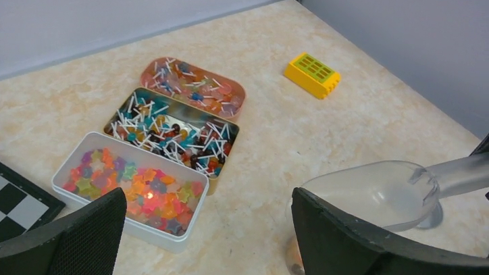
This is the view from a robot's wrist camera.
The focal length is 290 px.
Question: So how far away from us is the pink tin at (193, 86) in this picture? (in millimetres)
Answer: 531 millimetres.

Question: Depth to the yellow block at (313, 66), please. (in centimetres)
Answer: 61.1 centimetres.

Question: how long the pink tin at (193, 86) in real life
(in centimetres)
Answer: 18.5 centimetres.

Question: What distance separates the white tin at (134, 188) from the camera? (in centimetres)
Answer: 42.5 centimetres.

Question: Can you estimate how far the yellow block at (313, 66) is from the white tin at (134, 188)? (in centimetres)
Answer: 44.5 centimetres.

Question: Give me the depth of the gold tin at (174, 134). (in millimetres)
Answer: 494 millimetres.

